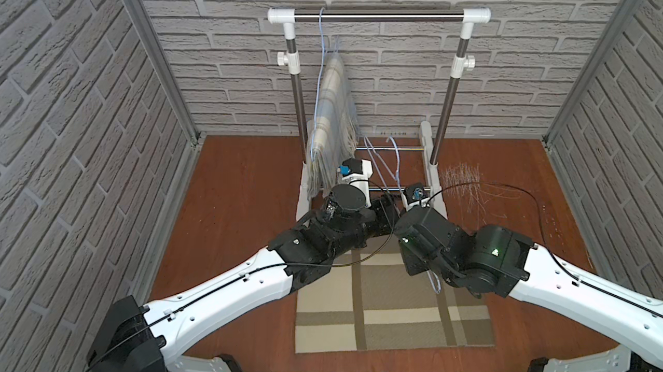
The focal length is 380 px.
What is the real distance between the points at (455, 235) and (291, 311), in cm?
50.7
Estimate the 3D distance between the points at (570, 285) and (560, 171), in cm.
87.7
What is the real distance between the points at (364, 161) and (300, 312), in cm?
41.2
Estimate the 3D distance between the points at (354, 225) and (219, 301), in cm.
21.1
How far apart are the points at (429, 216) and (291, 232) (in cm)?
21.1
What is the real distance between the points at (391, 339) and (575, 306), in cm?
45.8
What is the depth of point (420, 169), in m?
1.152
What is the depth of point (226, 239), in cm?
99.8
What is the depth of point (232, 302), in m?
0.469
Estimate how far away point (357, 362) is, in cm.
80.9
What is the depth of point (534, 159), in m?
1.178
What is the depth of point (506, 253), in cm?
47.2
